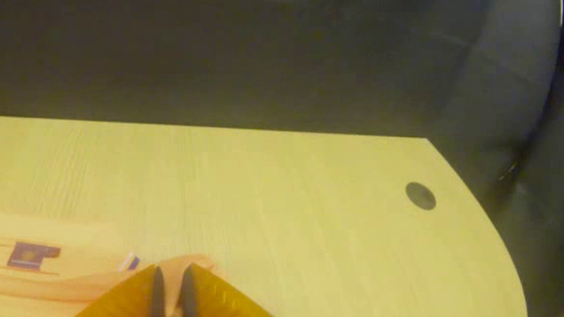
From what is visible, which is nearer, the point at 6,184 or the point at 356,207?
the point at 6,184

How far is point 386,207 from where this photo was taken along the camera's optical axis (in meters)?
0.363

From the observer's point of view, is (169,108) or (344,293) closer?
(344,293)

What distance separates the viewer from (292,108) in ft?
1.332

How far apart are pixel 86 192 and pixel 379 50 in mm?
403

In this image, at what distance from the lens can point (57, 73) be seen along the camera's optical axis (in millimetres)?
265

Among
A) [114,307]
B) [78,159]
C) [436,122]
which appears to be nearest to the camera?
[114,307]

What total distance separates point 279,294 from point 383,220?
0.167 meters

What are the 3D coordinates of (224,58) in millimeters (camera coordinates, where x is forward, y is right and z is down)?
(327, -60, -126)

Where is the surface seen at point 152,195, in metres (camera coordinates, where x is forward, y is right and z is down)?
(0.266, -0.117, 0.041)

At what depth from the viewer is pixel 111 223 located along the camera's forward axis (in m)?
0.225

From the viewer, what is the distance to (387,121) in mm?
488

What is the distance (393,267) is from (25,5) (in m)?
0.492

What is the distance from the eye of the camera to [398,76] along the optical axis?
432 millimetres

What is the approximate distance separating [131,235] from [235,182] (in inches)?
4.95

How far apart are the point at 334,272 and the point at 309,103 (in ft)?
0.800

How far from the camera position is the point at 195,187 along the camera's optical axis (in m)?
0.294

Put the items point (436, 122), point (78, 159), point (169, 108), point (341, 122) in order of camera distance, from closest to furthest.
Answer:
1. point (78, 159)
2. point (169, 108)
3. point (341, 122)
4. point (436, 122)

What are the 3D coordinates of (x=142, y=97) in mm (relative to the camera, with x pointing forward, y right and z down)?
(324, -158, -80)

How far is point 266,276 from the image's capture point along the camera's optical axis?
24.2 cm

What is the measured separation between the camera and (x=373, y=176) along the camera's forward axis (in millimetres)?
405

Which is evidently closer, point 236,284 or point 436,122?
point 236,284

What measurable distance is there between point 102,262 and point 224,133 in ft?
0.767
